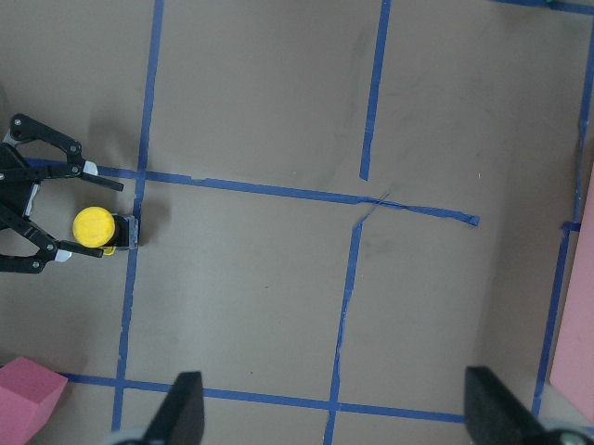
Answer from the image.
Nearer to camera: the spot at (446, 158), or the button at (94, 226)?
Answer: The button at (94, 226).
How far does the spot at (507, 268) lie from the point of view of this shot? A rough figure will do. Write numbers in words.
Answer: Four hundred ninety millimetres.
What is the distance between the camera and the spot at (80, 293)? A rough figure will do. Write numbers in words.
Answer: Four hundred eighty-two millimetres.
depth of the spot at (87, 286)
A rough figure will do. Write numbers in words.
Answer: Four hundred eighty-one millimetres.
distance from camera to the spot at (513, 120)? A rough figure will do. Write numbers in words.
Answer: Four hundred seventy-six millimetres.
